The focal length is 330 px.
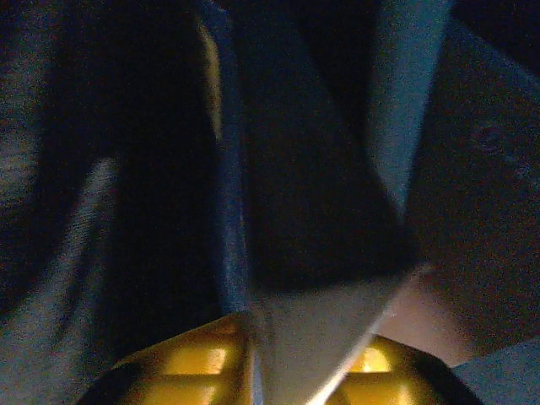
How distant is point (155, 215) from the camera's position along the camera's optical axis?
186 millimetres

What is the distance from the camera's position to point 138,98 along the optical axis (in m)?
0.183

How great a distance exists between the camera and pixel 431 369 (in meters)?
0.060

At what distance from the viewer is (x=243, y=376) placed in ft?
0.215

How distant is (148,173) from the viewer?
0.612 ft

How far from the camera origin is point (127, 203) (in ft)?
0.618

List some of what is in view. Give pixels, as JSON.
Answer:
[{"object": "dark-blue book", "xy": [312, 212]}]

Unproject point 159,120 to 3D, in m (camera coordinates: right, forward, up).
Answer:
(-0.062, 0.182, 0.047)

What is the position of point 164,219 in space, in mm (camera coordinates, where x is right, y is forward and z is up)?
(-59, 185, -8)

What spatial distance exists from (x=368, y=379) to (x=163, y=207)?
152mm

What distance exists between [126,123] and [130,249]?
0.071 meters

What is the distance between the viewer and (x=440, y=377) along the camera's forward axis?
0.190 ft

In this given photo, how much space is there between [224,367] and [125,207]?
146mm

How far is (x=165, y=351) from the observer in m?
0.068
